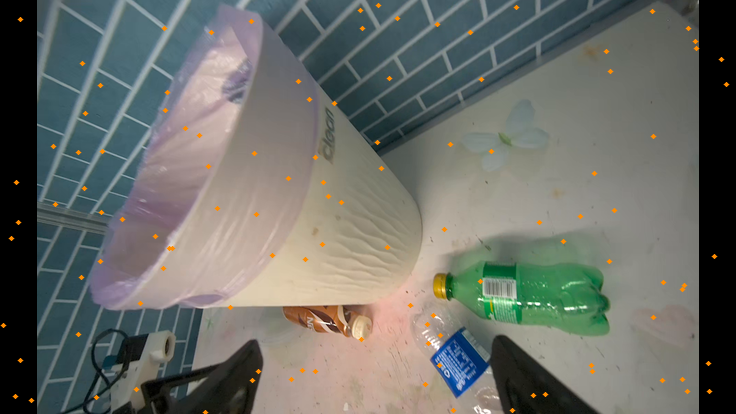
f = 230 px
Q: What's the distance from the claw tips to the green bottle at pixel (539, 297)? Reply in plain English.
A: I estimate 210 millimetres.
